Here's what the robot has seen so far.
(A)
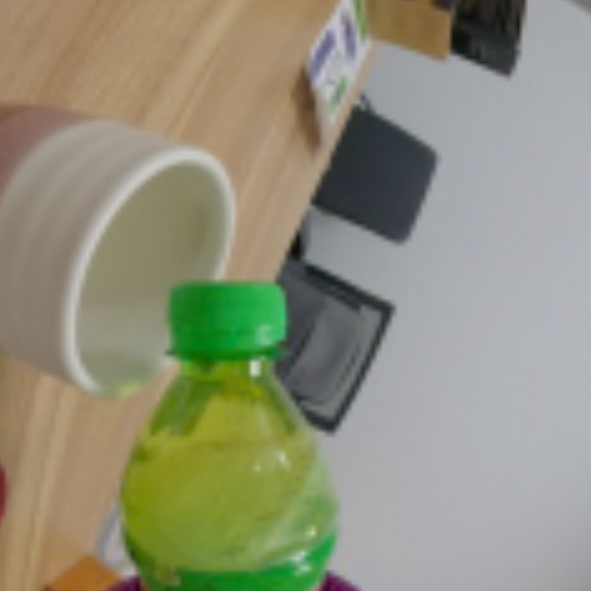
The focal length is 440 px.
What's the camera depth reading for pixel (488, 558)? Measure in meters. Around 1.42 m.
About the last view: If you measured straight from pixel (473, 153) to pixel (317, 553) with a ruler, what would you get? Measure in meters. Around 1.68 m.
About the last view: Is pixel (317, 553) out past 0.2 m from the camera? No.
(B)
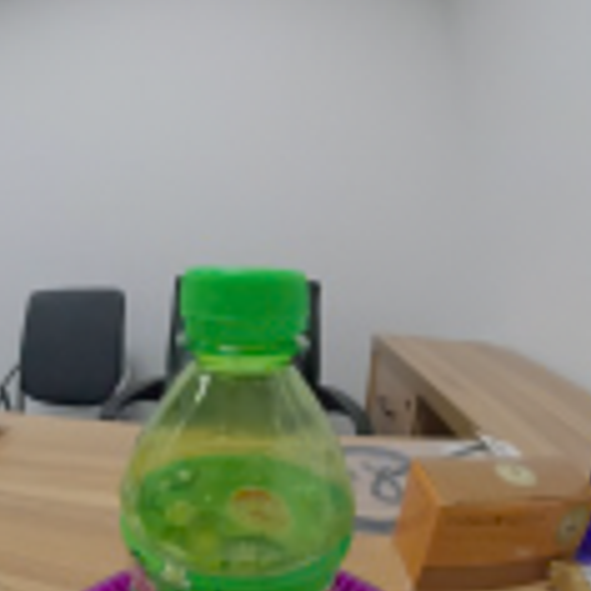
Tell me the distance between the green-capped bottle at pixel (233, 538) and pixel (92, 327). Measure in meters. Around 1.34 m.
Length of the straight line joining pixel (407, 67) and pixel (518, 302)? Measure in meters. Around 1.04 m.
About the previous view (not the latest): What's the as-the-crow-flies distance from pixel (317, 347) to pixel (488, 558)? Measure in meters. Around 1.22 m.
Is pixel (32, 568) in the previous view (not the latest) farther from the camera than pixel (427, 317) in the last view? No.
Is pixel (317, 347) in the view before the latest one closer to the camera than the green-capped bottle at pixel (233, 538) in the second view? No.
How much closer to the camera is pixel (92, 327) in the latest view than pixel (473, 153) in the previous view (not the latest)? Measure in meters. 0.23 m.
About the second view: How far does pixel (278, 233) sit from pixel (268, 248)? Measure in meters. Around 0.07 m.
